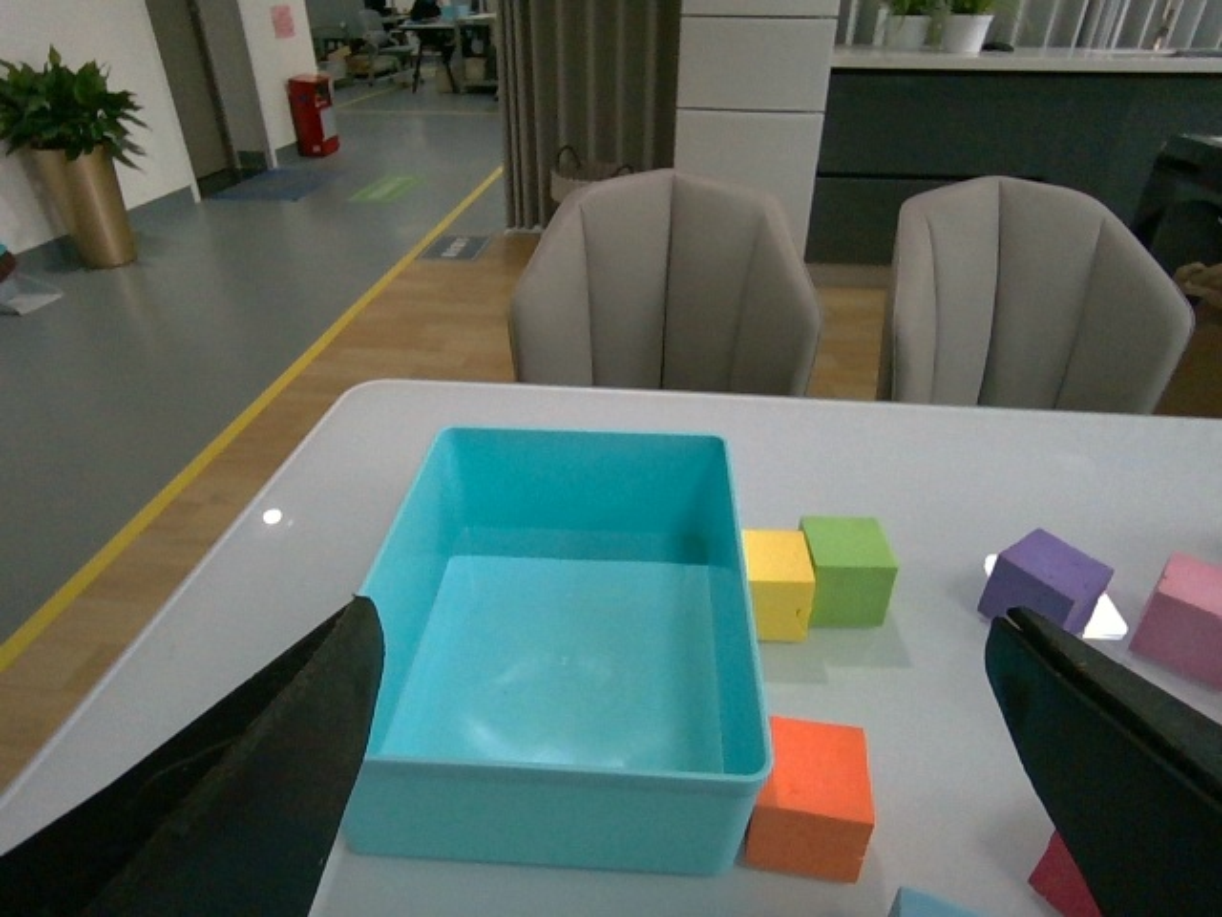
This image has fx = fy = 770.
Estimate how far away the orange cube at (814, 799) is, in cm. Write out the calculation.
Physical size ≈ 8.1 cm
Opposite edges: (803, 873), (827, 724)
Size in pixels = sqrt((827 - 803)^2 + (873 - 724)^2) = 151 px
Depth = focal length * physical size / size in pixels = 770 * 8.1 / 151 = 41.3 cm
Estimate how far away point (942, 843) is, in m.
0.439
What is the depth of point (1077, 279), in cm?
103.1
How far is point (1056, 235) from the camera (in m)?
1.022
